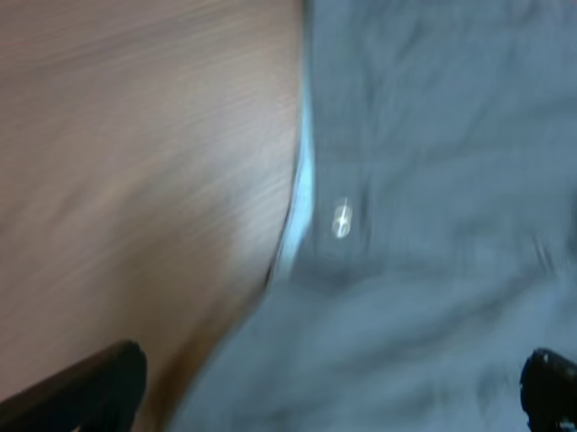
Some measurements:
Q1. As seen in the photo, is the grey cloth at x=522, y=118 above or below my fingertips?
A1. above

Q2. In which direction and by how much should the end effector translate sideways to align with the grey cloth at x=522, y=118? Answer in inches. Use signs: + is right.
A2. 7.0

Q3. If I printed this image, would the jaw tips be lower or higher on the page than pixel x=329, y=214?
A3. lower

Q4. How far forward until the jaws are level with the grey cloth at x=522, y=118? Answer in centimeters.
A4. 31.7

